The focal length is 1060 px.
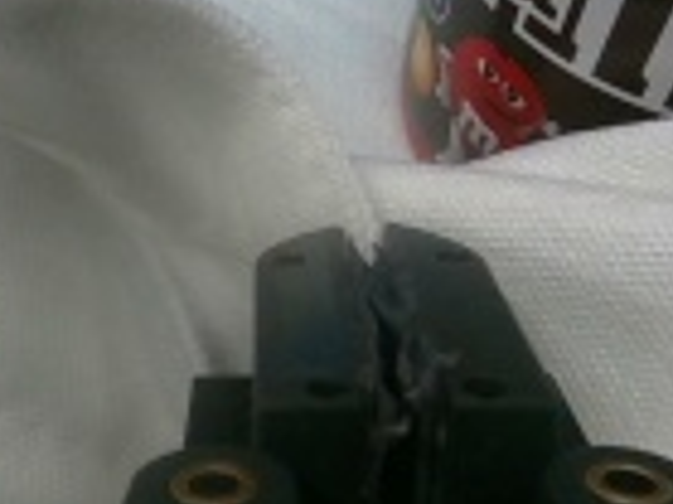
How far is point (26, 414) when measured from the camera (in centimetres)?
10.3

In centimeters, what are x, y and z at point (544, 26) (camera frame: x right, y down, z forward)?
(2.1, -2.3, 10.9)

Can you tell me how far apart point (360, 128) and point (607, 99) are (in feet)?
0.16

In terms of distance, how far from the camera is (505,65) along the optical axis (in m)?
0.12

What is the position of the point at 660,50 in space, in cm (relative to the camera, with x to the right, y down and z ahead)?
(3.0, -1.9, 10.2)

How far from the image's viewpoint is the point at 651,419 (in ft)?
0.30

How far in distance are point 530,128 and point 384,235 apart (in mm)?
34

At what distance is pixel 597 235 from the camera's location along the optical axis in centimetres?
8.8

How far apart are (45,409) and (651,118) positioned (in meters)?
0.07

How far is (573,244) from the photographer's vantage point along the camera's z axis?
0.292 feet

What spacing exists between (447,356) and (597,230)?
21 mm

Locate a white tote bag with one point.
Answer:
(31, 249)

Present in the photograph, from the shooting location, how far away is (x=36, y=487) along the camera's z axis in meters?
0.09

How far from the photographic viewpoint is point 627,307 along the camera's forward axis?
0.291 feet

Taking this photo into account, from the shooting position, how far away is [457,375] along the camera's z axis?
0.238 ft
